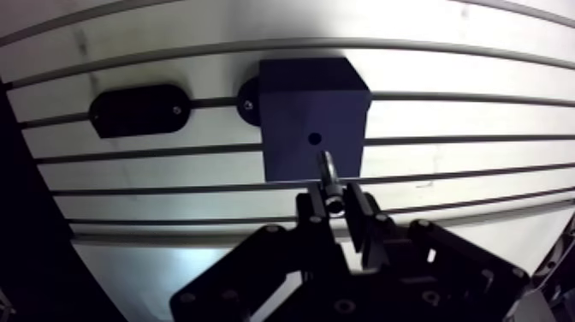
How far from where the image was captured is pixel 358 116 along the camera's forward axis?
221 mm

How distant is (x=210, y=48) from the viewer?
0.266 metres

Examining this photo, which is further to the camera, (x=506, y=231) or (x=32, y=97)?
(x=506, y=231)

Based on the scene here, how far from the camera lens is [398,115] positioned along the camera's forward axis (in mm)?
299

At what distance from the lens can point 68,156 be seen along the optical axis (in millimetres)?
324

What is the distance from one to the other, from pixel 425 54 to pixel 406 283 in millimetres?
240

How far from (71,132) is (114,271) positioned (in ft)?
0.746

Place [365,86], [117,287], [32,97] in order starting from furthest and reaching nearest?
1. [117,287]
2. [32,97]
3. [365,86]

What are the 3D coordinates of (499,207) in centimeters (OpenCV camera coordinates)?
(31.6, 6.1, 38.2)

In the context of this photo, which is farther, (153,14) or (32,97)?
(32,97)

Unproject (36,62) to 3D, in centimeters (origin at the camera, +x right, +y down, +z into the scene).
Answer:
(-23.6, -10.1, 25.0)

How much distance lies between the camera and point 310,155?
23.9 cm

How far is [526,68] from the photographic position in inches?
10.31

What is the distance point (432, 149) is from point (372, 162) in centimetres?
6.9

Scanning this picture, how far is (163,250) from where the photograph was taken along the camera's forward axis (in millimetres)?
390

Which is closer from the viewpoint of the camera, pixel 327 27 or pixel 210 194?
pixel 327 27

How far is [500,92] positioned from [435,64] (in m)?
0.092

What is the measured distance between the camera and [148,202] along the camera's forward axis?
358 millimetres

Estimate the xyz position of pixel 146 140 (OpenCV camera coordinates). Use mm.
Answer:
(-128, -24, 311)

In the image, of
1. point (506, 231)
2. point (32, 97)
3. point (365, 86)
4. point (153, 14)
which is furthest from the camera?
point (506, 231)

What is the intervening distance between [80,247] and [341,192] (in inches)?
15.40

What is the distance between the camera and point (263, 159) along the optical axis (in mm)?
240

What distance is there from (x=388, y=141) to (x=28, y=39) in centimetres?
37.9
